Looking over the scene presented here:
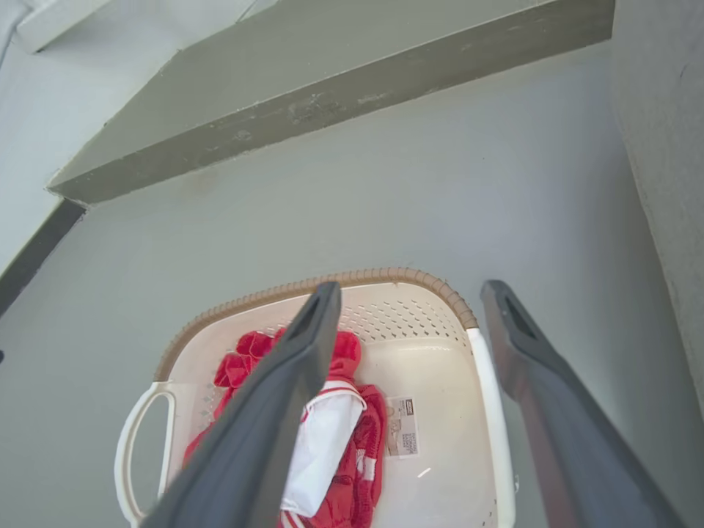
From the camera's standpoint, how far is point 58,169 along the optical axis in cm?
75.0

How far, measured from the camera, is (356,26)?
1.635ft

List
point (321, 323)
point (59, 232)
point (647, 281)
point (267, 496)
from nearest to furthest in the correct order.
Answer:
point (267, 496)
point (321, 323)
point (647, 281)
point (59, 232)

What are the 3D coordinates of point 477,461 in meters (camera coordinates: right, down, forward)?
(0.109, 0.173, 0.298)

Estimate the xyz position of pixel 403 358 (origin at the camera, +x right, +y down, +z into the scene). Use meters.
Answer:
(0.054, 0.097, 0.363)

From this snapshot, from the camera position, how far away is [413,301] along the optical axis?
0.279 metres

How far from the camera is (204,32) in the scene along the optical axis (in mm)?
735

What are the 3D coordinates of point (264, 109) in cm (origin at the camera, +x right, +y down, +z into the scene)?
(-12.7, -22.7, 54.3)

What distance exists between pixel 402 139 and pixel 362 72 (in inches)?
3.98

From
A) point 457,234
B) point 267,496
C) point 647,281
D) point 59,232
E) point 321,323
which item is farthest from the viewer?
point 59,232

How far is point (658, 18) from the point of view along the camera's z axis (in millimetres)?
155

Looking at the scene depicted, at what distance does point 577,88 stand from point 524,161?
11.3 cm

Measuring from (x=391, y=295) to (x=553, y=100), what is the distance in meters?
0.320

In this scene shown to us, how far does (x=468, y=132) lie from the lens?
0.432m

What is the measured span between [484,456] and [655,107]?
288 millimetres

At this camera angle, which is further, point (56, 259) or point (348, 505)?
point (56, 259)

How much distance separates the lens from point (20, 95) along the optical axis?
0.649 metres

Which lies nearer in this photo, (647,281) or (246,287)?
(647,281)

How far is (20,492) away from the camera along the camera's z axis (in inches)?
22.71

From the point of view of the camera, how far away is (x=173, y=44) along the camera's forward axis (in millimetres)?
738

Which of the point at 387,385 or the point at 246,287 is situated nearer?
the point at 387,385

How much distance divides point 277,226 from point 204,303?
0.494 feet

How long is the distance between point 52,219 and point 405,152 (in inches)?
29.96
